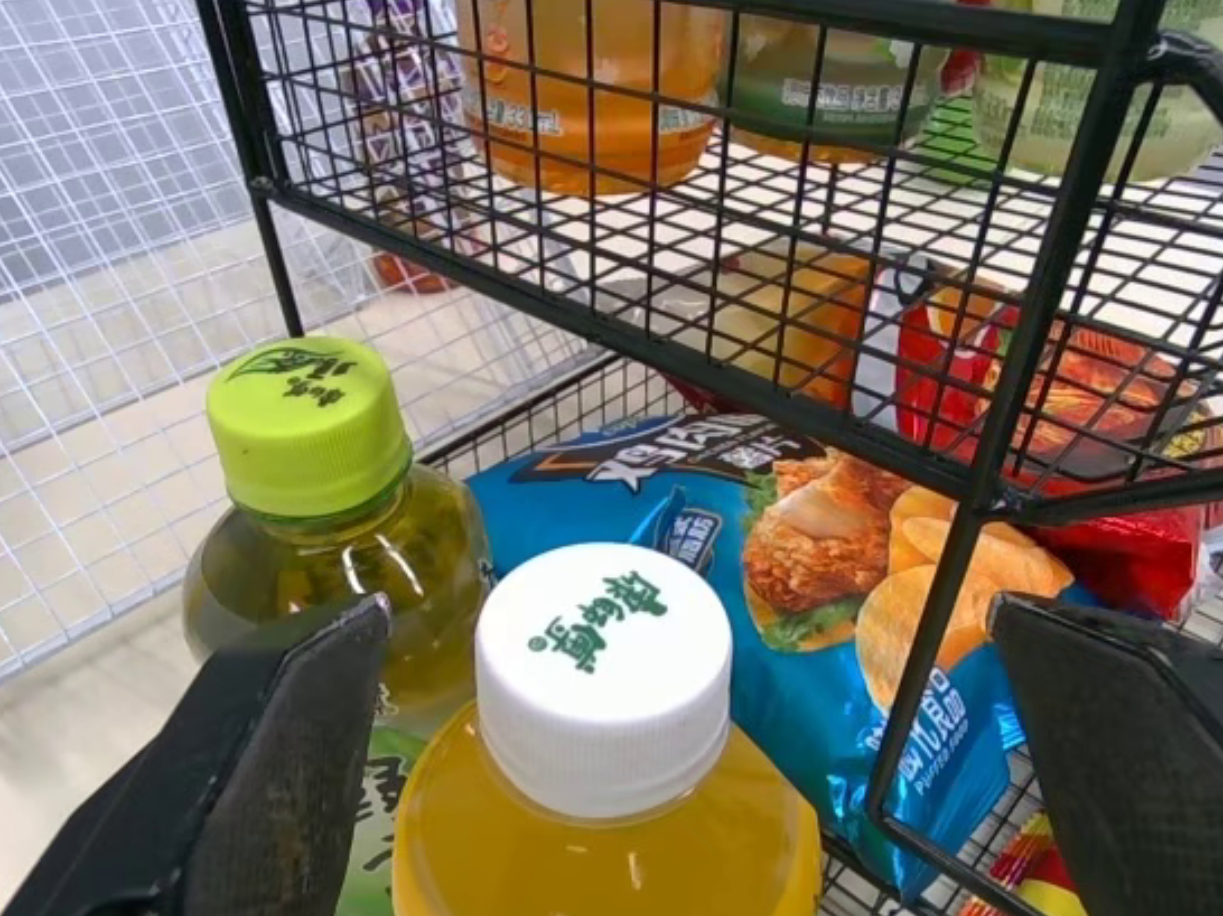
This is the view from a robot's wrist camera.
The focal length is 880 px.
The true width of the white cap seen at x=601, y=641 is 28 mm.
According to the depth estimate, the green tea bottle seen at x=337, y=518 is 150 mm from the camera.
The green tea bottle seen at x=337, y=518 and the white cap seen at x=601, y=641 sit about 70 mm from each other.
